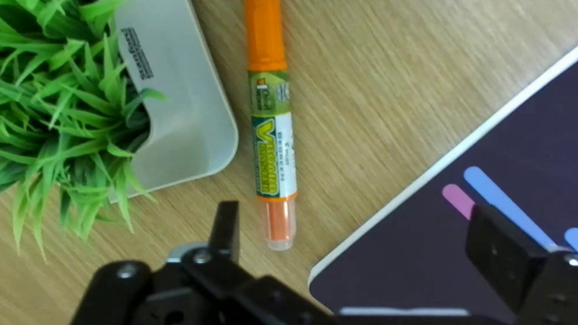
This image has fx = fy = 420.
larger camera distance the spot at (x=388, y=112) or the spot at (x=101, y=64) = The spot at (x=388, y=112)
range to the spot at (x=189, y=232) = 247 mm
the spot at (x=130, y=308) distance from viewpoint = 93 mm
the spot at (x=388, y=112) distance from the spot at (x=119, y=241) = 175 mm
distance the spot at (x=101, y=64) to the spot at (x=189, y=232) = 114 mm
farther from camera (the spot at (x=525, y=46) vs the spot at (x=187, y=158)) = The spot at (x=187, y=158)
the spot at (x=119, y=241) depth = 255 mm
